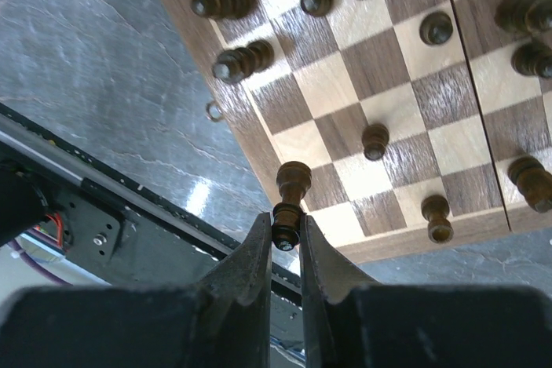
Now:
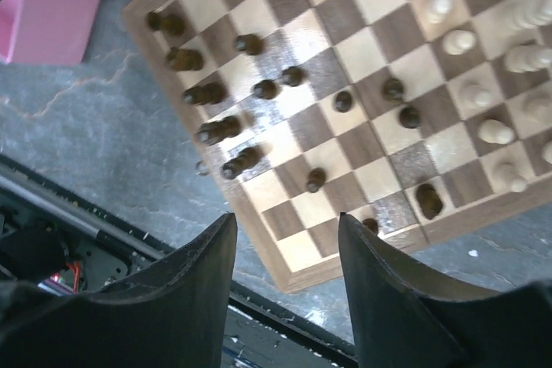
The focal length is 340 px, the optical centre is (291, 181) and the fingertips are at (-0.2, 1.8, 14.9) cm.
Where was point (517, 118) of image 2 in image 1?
out of view
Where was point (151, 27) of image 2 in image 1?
out of view
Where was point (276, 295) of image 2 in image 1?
[287, 260]
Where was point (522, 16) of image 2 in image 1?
out of view
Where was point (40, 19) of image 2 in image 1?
out of view
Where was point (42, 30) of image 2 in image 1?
out of view
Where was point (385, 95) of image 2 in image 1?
[502, 21]
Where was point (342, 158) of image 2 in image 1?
[415, 113]
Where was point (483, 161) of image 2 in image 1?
out of view
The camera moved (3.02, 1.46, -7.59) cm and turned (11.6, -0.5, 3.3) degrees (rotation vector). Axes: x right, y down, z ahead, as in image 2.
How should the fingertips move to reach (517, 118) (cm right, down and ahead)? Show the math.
In image 1: out of view, so can't triangulate
Depth by eye ≈ 23.7 cm
Right of the camera ≈ 16.0 cm
Down from the camera ≈ -4.5 cm
From the fingertips = (right, down, depth) - fingertips = (16.0, -4.5, 23.7) - (-0.2, 1.8, 14.9) = (16.2, -6.3, 8.8) cm
If I closed now, would that point be between the fingertips? no
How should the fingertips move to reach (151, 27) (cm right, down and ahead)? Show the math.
In image 1: out of view, so can't triangulate
Depth by eye ≈ 24.3 cm
Right of the camera ≈ -10.1 cm
Down from the camera ≈ -11.2 cm
From the fingertips = (right, down, depth) - fingertips = (-10.1, -11.2, 24.3) - (-0.2, 1.8, 14.9) = (-9.9, -13.0, 9.4) cm
If I closed now, would that point be between the fingertips? no
